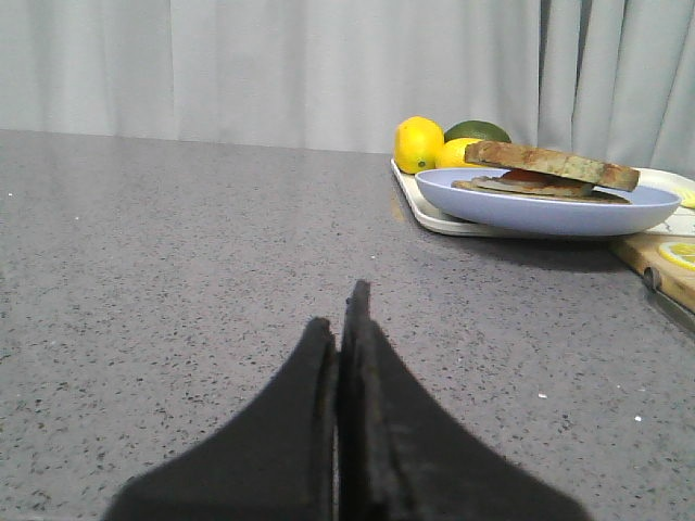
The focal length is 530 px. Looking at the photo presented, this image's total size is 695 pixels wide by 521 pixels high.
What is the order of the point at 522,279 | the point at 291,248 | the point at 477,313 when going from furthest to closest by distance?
the point at 291,248 > the point at 522,279 > the point at 477,313

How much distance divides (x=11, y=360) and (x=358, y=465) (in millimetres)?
249

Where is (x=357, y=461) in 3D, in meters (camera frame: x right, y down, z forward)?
(0.001, 0.034, 0.081)

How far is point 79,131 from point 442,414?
2.611ft

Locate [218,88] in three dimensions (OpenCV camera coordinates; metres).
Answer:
(-0.178, -0.204, 0.736)

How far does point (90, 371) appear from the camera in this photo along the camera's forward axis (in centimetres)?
25.8

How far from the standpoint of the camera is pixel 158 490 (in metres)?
0.057

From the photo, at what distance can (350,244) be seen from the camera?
0.434 metres

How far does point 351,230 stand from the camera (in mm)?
464

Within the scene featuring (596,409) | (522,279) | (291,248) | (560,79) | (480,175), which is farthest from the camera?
(560,79)

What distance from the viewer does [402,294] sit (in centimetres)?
35.4

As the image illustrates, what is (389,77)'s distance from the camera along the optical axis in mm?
745

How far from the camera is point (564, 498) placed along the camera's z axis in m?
0.060

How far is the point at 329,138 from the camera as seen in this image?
2.545 feet

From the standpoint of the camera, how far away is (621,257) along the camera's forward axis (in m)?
0.435

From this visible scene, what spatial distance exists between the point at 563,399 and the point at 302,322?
0.144 metres

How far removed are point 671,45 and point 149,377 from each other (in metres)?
0.798

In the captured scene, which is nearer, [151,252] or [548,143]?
[151,252]

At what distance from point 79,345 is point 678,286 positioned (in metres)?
0.374

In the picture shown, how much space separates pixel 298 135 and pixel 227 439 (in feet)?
2.373

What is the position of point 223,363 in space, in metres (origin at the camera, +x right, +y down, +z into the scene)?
(-0.064, 0.064, 0.271)

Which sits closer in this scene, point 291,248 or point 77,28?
point 291,248

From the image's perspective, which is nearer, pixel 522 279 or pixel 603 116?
pixel 522 279
